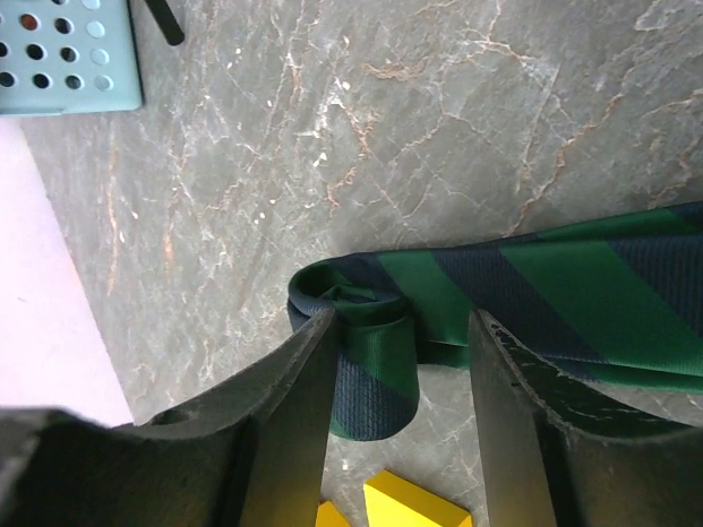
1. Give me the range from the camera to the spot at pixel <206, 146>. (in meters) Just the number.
0.281
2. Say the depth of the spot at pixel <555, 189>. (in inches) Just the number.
5.1
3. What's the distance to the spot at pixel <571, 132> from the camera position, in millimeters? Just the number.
123
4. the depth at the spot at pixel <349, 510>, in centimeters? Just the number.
25.5
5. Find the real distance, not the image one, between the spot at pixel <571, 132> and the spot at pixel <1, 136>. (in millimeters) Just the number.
757
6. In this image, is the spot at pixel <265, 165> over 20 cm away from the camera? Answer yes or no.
Yes
